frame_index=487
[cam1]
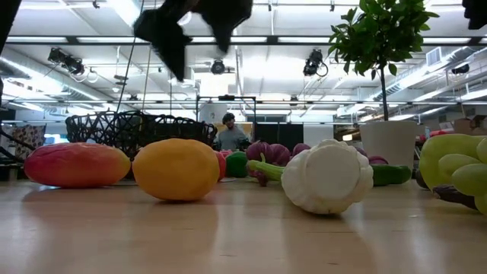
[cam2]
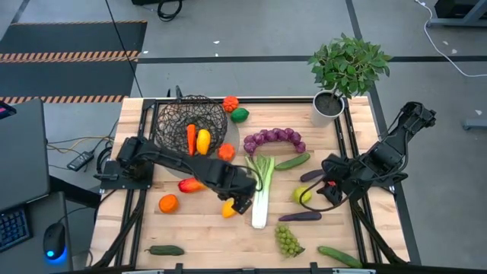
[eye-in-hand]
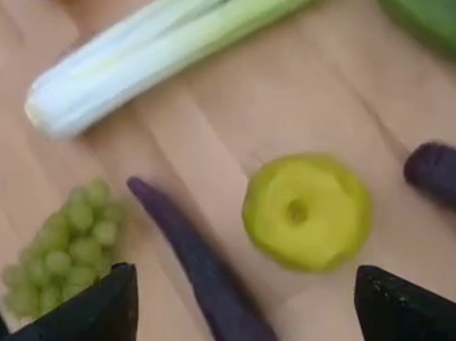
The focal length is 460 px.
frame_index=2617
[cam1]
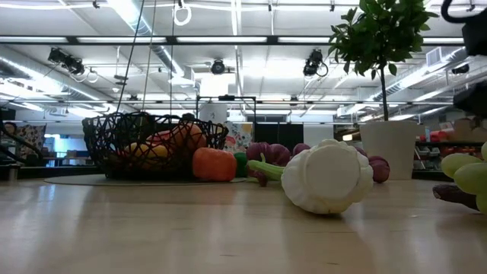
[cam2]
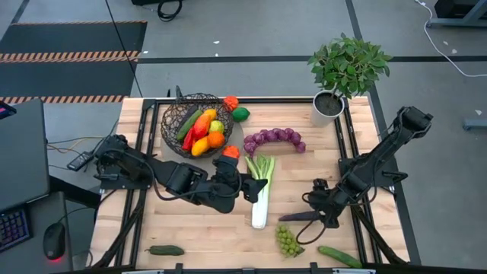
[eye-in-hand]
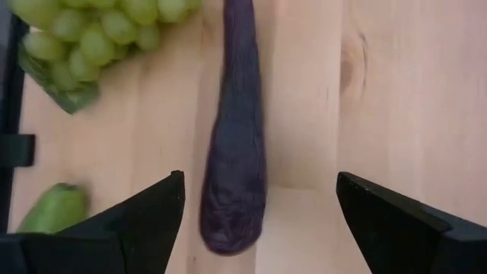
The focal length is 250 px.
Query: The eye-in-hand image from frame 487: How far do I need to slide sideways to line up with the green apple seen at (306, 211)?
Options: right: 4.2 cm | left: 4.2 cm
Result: right: 4.2 cm
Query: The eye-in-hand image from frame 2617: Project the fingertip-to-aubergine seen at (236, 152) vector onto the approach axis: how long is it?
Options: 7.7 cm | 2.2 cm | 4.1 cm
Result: 2.2 cm
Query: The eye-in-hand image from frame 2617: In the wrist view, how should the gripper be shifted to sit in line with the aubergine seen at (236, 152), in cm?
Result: left: 1.3 cm and up: 0.4 cm
